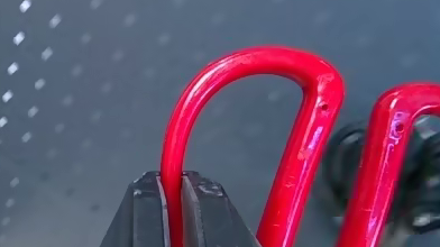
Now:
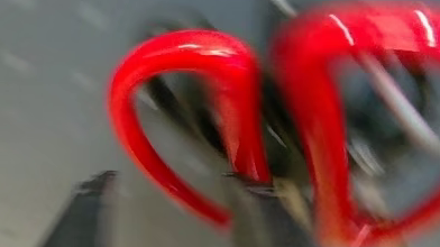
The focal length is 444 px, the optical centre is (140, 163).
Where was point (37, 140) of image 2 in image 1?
[245, 175]
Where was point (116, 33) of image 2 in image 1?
hidden
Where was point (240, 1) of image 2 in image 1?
hidden
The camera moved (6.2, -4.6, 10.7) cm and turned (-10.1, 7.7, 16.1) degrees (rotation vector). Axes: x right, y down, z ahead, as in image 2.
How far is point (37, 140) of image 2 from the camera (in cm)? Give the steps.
Match in image 1: (245, 175)
Lens distortion: small
Corrected for the turn = (245, 175) rotated by (10.1, -7.7, -16.1) degrees = (174, 76)
Parallax in x = 174 - 37 = 137 px
Pixels from centre = 174 - 140 = 34 px
Depth = (focal length × move right - pixels from centre × move ahead) / parallax = (444 × 6.2 - 34 × 10.7) / 137 = (2752.8 - 363.8) / 137 = 2389 / 137 = 17.4 cm
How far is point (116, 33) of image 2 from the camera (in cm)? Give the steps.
Match in image 1: hidden, so can't triangulate
Depth by eye ≈ 14.0 cm
